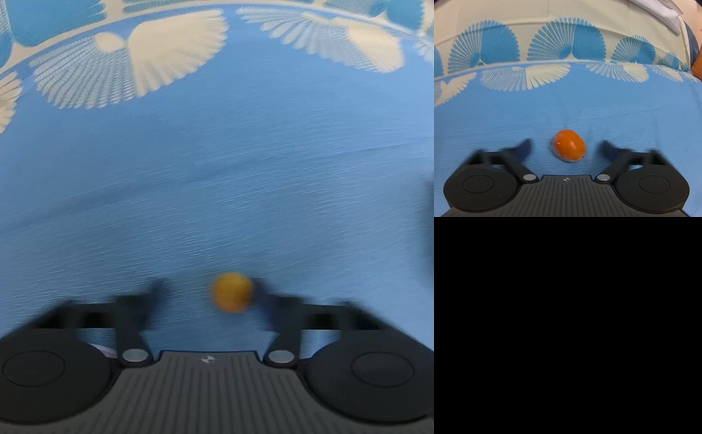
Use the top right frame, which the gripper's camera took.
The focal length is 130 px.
What's the actual width across the orange oval fruit located at column 568, row 145? Say it as you would aloud. -> Thirty-five millimetres
